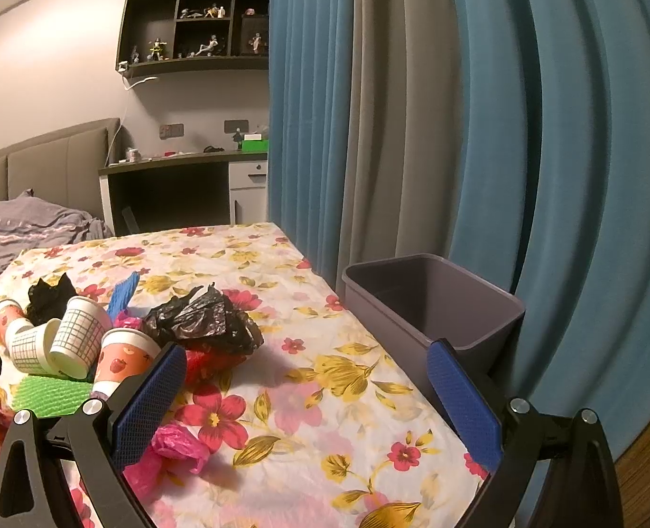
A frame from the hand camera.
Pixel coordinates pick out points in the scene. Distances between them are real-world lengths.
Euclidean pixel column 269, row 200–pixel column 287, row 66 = 27.0 inches
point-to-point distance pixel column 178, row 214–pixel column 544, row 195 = 69.8 inches
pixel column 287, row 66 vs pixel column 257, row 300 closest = pixel column 257, row 300
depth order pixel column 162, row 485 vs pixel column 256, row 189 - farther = pixel column 256, row 189
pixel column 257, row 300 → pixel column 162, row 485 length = 12.0 inches
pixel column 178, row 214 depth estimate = 63.5 inches
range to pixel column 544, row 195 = 12.8 inches
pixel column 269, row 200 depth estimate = 57.8 inches
